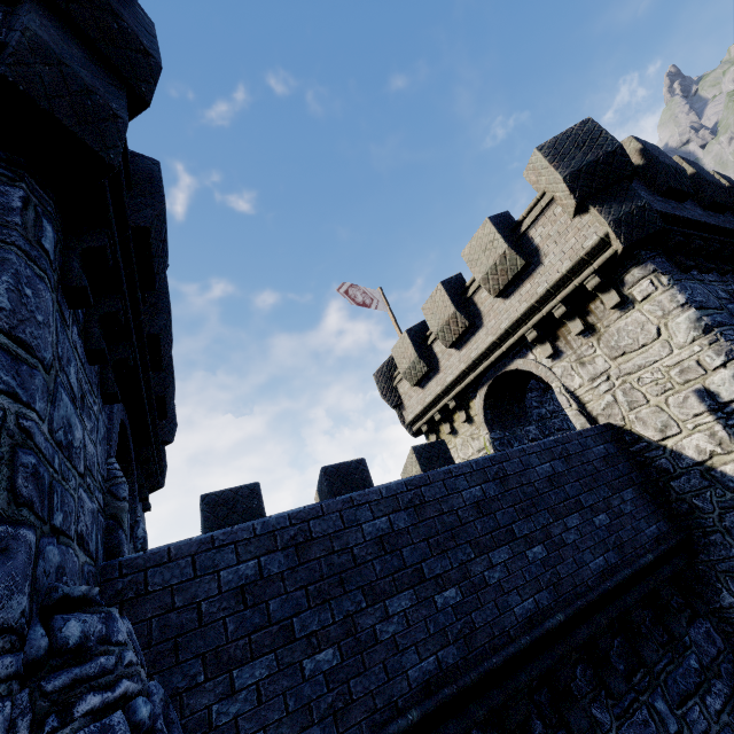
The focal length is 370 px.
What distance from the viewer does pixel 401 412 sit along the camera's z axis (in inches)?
612

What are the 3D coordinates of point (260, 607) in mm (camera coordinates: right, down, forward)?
(-1223, 2770, 4230)

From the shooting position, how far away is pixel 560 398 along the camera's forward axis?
9578 mm

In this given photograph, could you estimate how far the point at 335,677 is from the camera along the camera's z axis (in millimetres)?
4129

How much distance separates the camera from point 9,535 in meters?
1.96

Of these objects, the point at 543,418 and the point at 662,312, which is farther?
the point at 543,418

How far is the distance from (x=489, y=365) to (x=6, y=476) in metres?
11.0

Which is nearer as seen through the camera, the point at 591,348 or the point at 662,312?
the point at 662,312

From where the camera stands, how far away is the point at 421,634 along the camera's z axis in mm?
4691

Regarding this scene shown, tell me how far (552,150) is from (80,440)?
10367 mm

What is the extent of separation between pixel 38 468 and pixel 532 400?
1680 cm

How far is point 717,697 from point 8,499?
10315mm

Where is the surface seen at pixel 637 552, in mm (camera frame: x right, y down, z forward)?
(4991, 3422, 6781)

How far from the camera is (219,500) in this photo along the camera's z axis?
8555 mm

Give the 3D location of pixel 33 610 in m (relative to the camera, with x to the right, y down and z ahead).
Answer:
(-1.89, 1.38, 2.08)

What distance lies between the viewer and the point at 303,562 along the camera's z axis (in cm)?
464

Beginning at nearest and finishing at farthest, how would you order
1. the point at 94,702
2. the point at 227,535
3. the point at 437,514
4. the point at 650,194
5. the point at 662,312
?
the point at 94,702 < the point at 227,535 < the point at 437,514 < the point at 662,312 < the point at 650,194

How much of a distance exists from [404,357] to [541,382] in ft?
22.7

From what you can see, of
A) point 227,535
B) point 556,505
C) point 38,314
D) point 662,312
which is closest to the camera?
point 38,314

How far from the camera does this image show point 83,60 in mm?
3420

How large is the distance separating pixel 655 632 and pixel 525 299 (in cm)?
741

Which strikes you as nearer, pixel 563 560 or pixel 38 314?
pixel 38 314

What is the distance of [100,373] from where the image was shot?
4988mm
